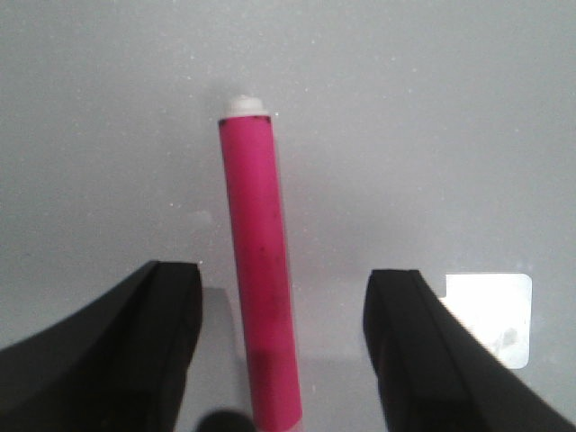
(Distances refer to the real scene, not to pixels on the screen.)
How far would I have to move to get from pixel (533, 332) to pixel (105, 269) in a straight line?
~13.9 centimeters
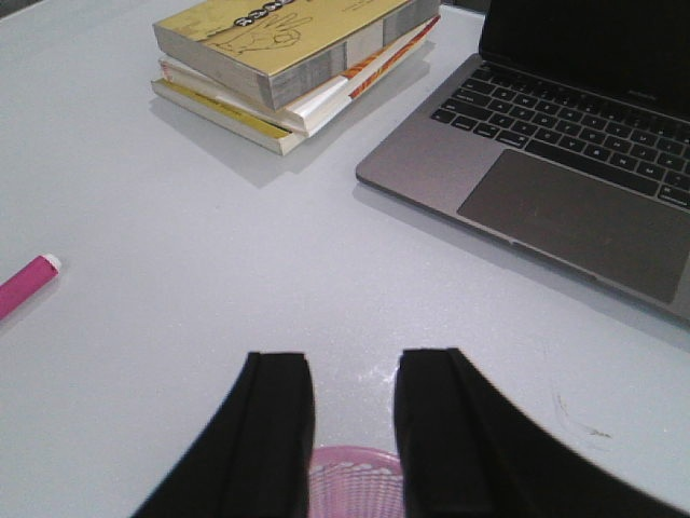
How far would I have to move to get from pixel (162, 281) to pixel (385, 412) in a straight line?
~16.5 centimeters
